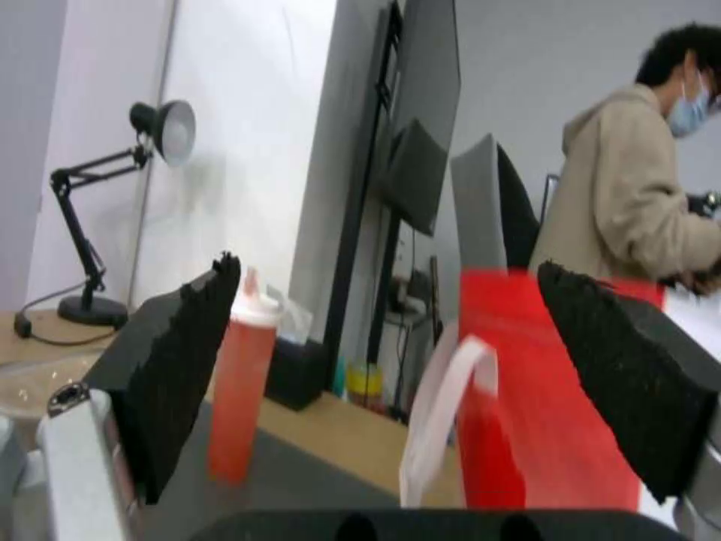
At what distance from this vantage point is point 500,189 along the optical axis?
1.660 meters

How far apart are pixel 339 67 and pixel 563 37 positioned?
7.656ft

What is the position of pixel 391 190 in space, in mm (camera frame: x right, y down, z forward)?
(78, -148, 919)

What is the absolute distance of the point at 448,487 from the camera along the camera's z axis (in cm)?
66.4

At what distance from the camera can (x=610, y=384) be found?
92 millimetres

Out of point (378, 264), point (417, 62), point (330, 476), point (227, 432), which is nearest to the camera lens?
point (227, 432)

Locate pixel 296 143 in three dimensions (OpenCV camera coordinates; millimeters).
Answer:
(-171, -250, 966)

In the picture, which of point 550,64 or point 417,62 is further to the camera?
point 550,64

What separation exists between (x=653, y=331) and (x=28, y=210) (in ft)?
5.228

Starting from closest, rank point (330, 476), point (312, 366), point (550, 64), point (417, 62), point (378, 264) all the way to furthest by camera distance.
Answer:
point (330, 476) < point (312, 366) < point (417, 62) < point (378, 264) < point (550, 64)

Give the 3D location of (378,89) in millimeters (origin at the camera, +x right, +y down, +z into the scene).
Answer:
(50, -375, 1010)

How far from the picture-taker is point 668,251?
855mm

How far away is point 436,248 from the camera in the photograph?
9.490 feet

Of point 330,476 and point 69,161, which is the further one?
point 69,161

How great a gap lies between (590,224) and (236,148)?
1.015 metres

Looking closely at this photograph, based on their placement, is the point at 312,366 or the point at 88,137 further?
the point at 88,137

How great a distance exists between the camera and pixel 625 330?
0.087m

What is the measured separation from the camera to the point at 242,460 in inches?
20.15

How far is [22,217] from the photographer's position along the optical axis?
116.5cm

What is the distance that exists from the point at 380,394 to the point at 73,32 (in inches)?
52.26

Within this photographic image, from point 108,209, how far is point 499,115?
252.9 centimetres

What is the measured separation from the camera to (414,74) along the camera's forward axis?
3.035 ft

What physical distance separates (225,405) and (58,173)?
820 millimetres
